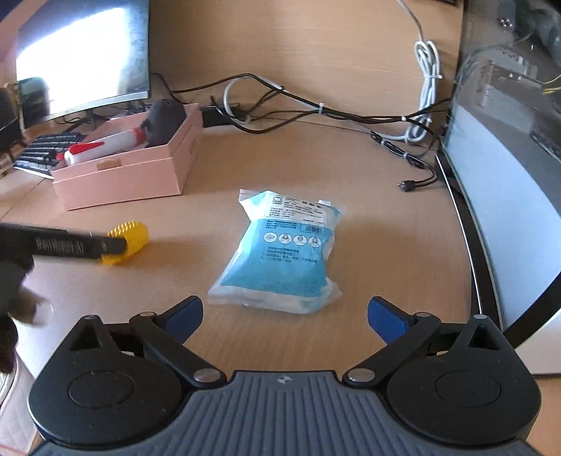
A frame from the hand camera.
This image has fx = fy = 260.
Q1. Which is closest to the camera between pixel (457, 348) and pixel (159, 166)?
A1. pixel (457, 348)

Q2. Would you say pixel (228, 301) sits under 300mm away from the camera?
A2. yes

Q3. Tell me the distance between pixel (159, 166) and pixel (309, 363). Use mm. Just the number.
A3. 257

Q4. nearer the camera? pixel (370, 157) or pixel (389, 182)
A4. pixel (389, 182)

